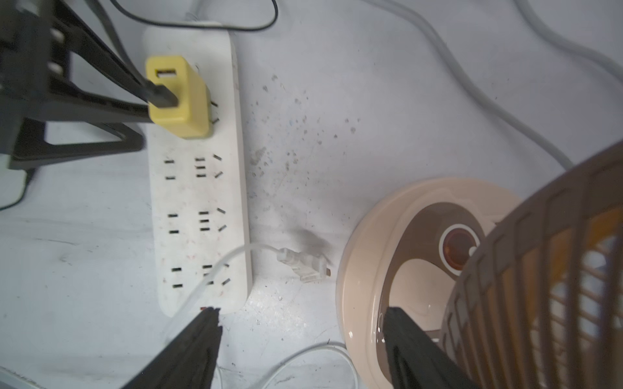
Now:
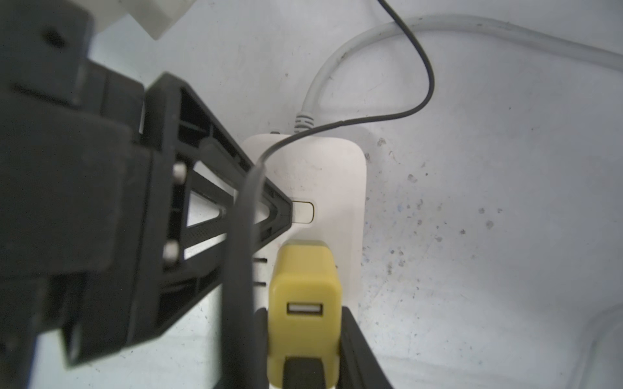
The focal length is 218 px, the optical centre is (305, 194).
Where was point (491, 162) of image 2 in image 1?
[350, 88]
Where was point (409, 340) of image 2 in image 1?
[305, 216]
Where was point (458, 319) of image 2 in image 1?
[338, 197]
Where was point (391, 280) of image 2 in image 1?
[289, 174]
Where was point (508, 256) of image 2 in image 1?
[368, 151]
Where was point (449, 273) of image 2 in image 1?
[329, 166]
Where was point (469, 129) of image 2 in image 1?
[333, 66]
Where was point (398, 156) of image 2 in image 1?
[286, 86]
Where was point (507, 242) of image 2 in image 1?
[366, 141]
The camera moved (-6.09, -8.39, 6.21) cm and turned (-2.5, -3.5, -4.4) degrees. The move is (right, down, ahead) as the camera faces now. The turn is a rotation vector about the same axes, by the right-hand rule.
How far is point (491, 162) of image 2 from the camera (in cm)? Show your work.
In image 1: (350, 88)
Lens distortion: small, but non-square pixels can throw off triangulation
Estimated depth ≈ 14.8 cm
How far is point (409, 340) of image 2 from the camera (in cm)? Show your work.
In image 1: (305, 216)
Lens distortion: small, but non-square pixels can throw off triangulation
Estimated depth ≈ 15.3 cm
